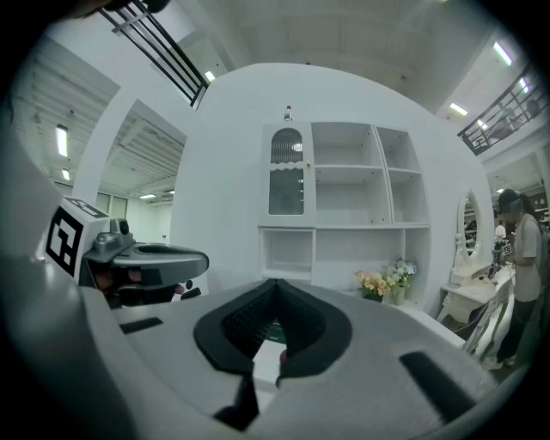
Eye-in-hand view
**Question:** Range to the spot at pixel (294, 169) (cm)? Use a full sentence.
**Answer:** Seen from the camera, the spot at pixel (294, 169) lies at a depth of 67 cm.

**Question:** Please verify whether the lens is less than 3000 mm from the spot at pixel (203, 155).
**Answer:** Yes.

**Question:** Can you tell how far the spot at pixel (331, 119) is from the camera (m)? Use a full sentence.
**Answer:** Looking through the camera, the spot at pixel (331, 119) is about 0.93 m away.

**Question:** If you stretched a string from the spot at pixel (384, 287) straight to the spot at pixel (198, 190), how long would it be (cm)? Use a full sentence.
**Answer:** The direct distance between the spot at pixel (384, 287) and the spot at pixel (198, 190) works out to 159 cm.

